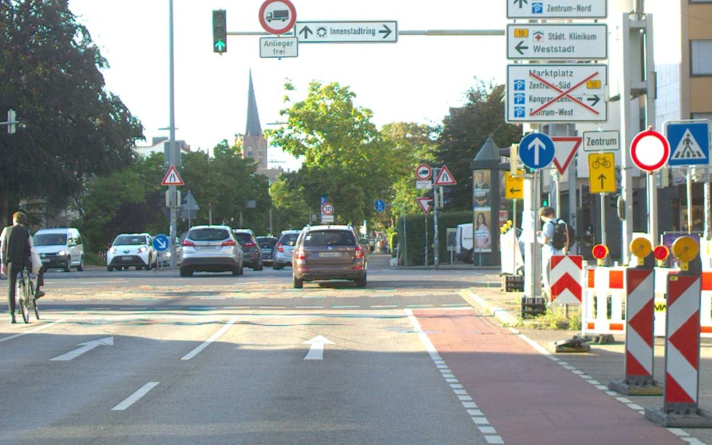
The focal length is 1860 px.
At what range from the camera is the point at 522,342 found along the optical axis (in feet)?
84.8

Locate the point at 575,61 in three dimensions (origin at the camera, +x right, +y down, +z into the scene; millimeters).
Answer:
(4149, -3031, 35249)

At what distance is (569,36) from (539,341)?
10.7 m

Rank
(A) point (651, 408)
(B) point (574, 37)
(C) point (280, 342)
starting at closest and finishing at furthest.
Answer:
(A) point (651, 408)
(C) point (280, 342)
(B) point (574, 37)

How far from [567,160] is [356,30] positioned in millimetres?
7027

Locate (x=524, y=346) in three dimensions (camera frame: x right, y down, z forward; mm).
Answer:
(2268, 1657, 24993)

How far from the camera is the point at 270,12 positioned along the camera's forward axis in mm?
34868

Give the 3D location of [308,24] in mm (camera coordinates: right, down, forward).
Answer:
(-906, -3735, 35297)

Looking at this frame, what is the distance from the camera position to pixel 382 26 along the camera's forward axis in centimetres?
3536

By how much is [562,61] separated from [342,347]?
1235 centimetres

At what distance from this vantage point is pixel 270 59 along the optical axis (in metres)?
35.1

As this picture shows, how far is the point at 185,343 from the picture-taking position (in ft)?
82.9

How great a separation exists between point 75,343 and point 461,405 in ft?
33.2

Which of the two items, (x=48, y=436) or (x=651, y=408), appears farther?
(x=651, y=408)

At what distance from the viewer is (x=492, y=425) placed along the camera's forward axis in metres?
14.9

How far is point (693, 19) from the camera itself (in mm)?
72617

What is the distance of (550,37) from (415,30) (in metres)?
2.56

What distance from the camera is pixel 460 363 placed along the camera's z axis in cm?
2175

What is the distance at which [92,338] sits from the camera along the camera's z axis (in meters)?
26.8

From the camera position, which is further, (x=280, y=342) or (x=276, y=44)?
(x=276, y=44)

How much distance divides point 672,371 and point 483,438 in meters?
1.90

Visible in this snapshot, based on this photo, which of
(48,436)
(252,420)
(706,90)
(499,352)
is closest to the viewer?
(48,436)

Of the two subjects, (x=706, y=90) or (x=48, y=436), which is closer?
(x=48, y=436)
